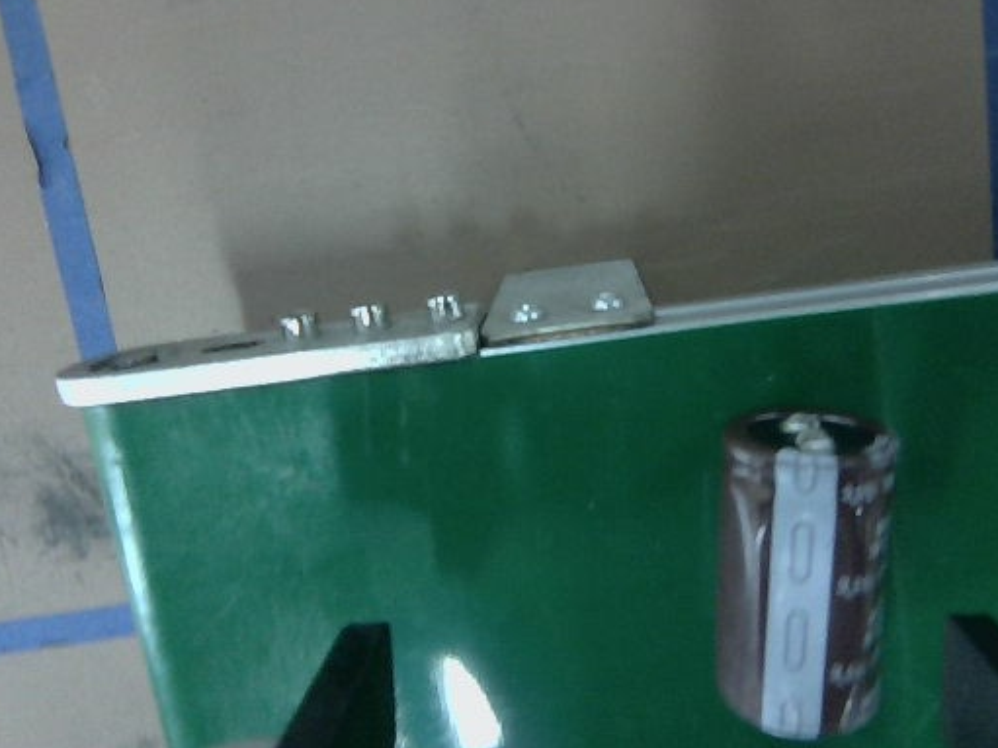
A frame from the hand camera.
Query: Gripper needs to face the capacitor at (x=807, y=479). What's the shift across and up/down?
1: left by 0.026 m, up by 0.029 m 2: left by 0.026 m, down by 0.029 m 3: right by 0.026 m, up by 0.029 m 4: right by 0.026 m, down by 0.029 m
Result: 3
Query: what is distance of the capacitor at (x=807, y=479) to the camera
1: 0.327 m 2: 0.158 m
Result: 2
